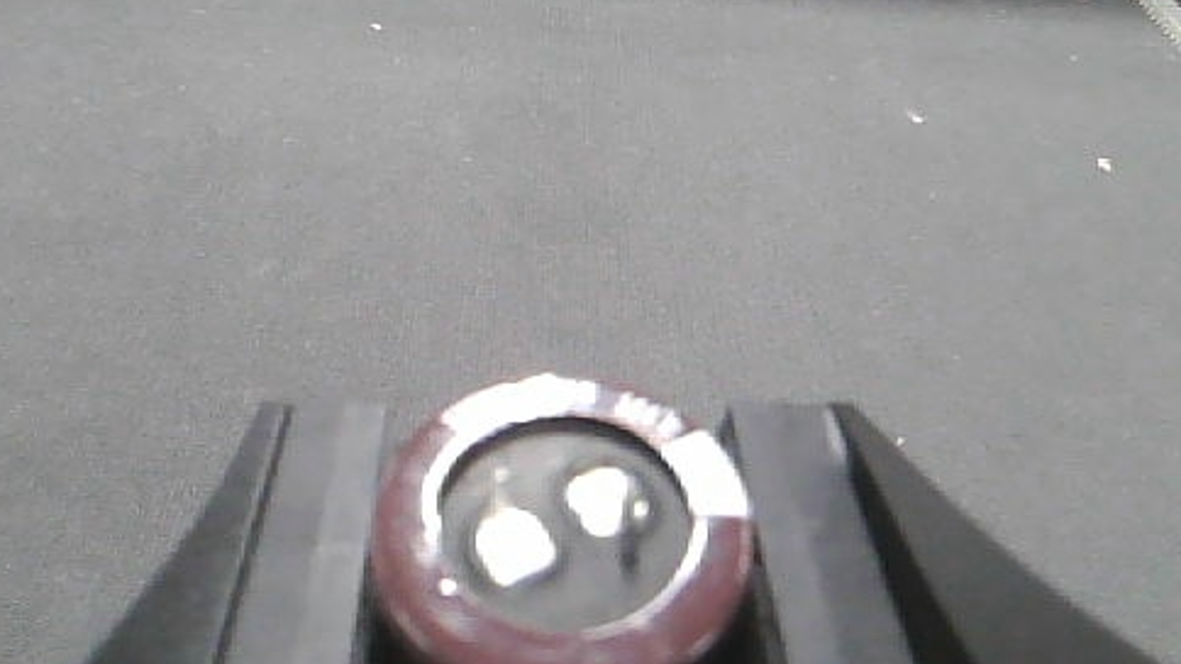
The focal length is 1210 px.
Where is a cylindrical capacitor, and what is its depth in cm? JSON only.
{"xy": [564, 526], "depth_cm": 9.2}
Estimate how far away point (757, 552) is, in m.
0.091
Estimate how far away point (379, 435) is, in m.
0.102
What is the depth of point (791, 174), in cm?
59.6
